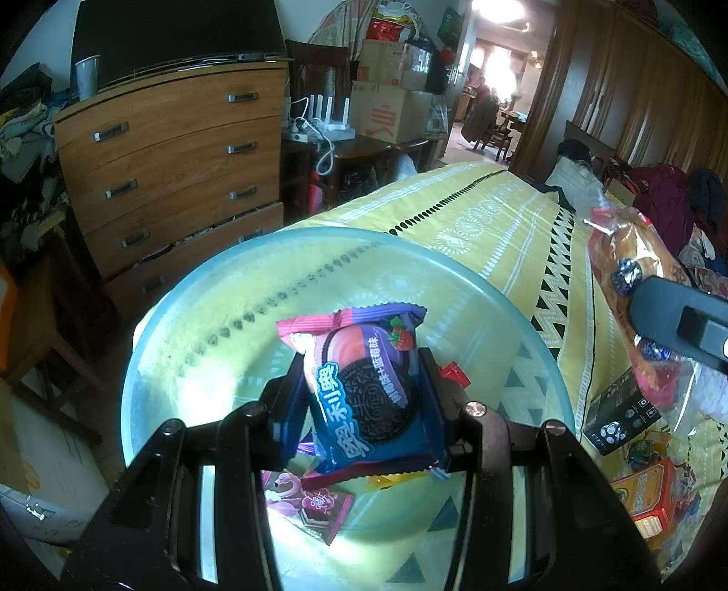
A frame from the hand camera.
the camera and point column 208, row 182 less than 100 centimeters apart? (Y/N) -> Y
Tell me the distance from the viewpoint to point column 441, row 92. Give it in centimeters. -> 153.4 centimeters
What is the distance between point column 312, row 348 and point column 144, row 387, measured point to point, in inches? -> 5.1 inches
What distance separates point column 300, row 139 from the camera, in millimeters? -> 1007 millimeters
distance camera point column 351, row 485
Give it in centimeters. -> 20.6 centimeters
